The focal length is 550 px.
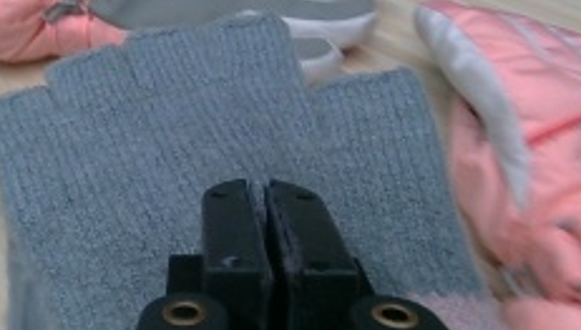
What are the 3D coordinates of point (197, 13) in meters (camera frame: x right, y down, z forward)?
(-0.046, -0.074, 0.267)

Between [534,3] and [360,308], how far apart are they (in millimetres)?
311

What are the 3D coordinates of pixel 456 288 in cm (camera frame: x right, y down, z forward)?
(3.7, 2.8, 13.2)

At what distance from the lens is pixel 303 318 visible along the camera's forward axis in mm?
74

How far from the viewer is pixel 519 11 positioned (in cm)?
32.9

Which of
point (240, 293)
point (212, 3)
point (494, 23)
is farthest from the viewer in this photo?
point (212, 3)

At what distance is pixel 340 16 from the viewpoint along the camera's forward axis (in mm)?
278

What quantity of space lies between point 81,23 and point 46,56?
0.121ft

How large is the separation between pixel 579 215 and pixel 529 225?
0.048ft

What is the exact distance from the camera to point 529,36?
245 mm

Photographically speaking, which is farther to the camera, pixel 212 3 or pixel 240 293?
pixel 212 3

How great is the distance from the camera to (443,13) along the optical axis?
25.2cm

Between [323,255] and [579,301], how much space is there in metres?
0.131

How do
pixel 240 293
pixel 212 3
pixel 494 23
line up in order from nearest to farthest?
pixel 240 293
pixel 494 23
pixel 212 3

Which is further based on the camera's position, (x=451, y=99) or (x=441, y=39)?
(x=451, y=99)

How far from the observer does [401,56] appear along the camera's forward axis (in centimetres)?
30.0

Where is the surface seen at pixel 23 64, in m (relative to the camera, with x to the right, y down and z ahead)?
(-0.145, -0.055, 0.281)

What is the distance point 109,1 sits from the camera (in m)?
0.262

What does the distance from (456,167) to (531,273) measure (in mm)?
52

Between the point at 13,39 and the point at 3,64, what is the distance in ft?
0.096

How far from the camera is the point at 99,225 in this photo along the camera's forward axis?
0.387ft

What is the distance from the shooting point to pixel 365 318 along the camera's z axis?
0.224 feet
